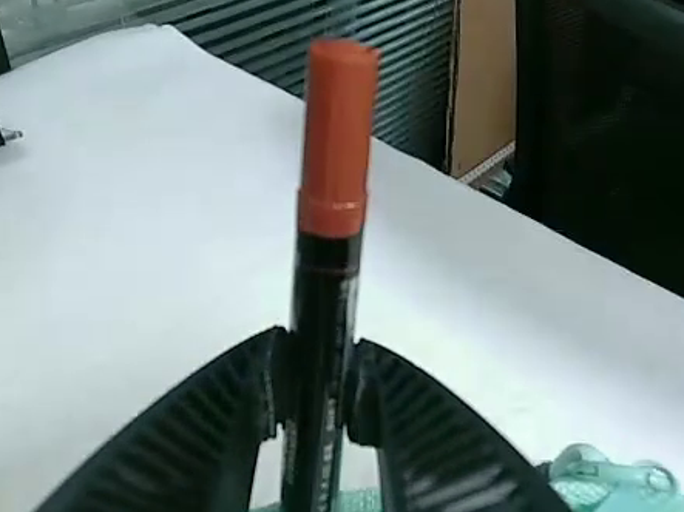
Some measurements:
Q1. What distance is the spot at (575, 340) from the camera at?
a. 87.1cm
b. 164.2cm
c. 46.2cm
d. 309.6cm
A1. c

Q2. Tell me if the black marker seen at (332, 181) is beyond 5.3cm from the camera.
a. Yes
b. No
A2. a

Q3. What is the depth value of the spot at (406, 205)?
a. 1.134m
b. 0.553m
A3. b

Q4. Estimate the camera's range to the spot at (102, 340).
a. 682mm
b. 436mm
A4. b

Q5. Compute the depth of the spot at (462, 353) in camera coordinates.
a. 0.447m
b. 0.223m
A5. a

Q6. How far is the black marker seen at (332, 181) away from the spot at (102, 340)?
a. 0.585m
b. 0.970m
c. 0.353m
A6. c

